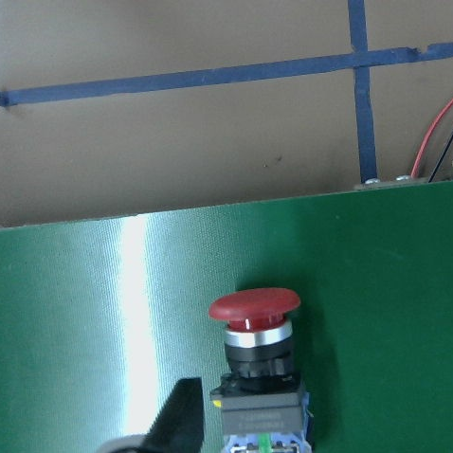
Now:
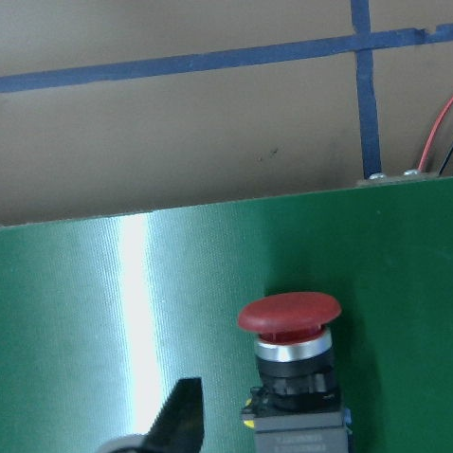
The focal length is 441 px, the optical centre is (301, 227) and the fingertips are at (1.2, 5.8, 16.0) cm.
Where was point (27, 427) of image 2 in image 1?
[21, 411]
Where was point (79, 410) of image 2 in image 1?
[68, 395]
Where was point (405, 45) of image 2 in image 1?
[399, 63]
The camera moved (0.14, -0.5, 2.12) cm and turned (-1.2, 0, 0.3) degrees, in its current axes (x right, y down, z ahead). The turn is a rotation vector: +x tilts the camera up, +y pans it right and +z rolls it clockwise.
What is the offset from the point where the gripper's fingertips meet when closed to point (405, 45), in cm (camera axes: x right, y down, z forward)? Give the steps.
Match in image 1: (399, 63)
Lens distortion: small
With the camera's turn undone = (399, 63) rotated by (1.2, 0, -0.3) degrees = (399, 52)
Shift in y = 52 - 45 = 7 px, too small to triangulate
Estimated depth ≈ 25.2 cm
Right of the camera = (x - centre x) · depth / focal length = (405 - 301) · 25.2 / 441 = 5.9 cm
Down from the camera = (y - centre y) · depth / focal length = (45 - 227) · 25.2 / 441 = -10.4 cm
From the fingertips = (right, down, depth) - fingertips = (5.9, -10.4, 25.2) - (1.2, 5.8, 16.0) = (4.7, -16.2, 9.2) cm
Is that point where the fingertips would close? no
